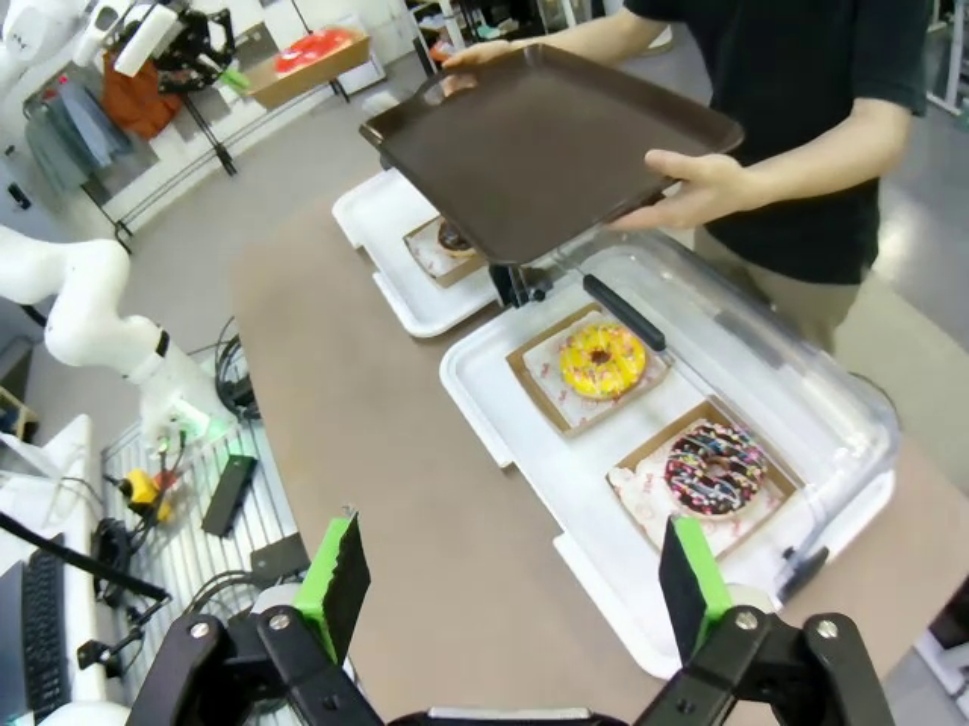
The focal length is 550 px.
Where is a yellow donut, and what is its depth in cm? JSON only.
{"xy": [603, 359], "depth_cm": 58.4}
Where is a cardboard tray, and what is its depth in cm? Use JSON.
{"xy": [712, 409], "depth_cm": 50.9}
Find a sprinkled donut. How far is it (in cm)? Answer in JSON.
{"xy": [715, 465], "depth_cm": 46.5}
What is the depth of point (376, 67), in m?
3.644
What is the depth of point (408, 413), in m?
0.663
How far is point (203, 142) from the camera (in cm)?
349.8
